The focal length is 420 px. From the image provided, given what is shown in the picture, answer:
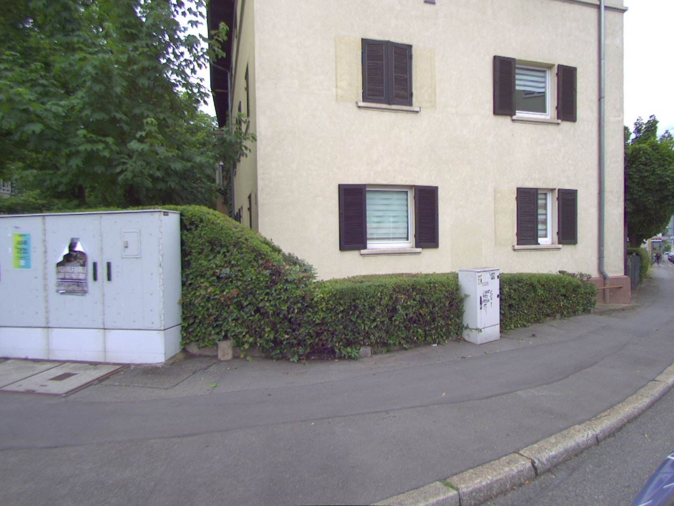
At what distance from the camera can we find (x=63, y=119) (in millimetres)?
5317

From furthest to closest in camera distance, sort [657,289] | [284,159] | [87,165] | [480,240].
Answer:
[657,289]
[480,240]
[284,159]
[87,165]

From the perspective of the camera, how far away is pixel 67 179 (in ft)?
22.9

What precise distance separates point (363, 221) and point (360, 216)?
0.42ft

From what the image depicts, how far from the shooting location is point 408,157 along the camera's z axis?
29.1 feet

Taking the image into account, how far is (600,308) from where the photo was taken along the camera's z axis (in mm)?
9190

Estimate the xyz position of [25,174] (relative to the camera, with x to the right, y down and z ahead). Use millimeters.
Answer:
(-4589, -1113, 6242)

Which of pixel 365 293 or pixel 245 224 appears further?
pixel 245 224

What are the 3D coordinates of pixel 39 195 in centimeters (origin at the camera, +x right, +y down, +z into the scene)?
(-1132, -213, 1613)

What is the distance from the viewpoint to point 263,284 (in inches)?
189

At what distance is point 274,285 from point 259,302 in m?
0.26

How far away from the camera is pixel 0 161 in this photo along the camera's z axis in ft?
39.1

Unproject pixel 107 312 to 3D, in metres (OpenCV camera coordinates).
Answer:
(-2.67, 0.67, 4.92)

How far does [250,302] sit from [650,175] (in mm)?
14429

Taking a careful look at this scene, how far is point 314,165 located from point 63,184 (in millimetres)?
4217

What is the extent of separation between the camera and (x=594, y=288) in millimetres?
8979

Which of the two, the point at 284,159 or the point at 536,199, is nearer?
the point at 284,159

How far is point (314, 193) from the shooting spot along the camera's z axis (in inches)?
329

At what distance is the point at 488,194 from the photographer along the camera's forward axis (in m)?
9.50

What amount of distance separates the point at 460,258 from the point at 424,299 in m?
4.11

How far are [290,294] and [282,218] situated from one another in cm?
361

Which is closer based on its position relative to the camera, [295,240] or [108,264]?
[108,264]

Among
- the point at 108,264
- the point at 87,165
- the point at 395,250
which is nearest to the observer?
the point at 108,264
